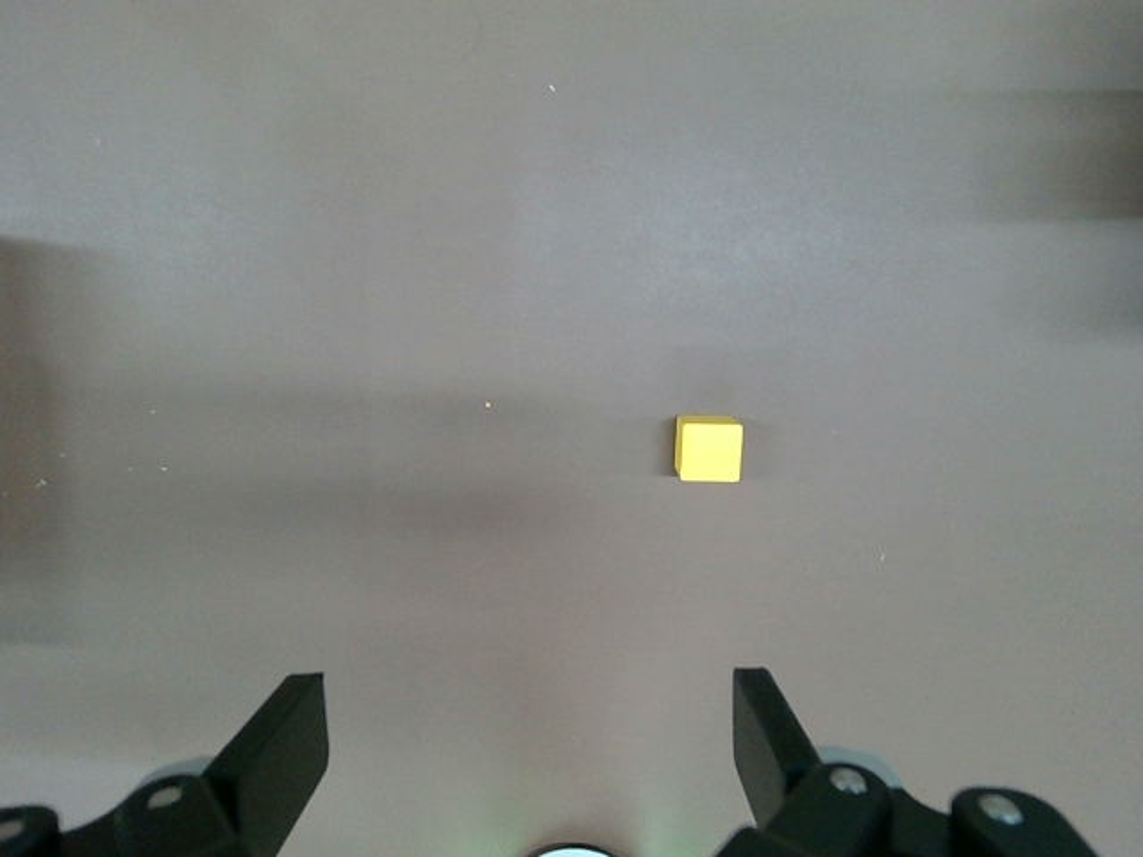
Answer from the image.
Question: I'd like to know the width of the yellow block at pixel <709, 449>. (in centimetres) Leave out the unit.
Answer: 5.6

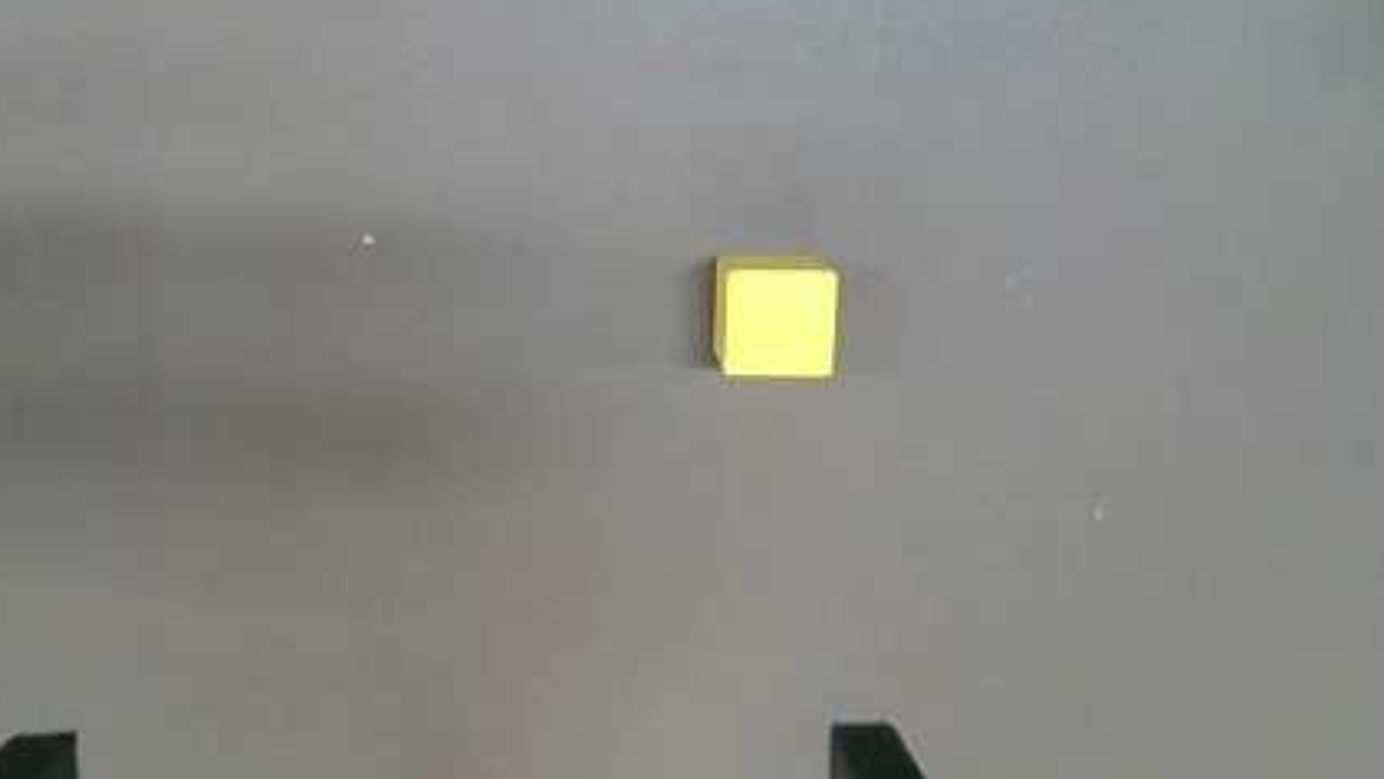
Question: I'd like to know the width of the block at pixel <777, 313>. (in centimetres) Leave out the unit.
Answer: 5.7

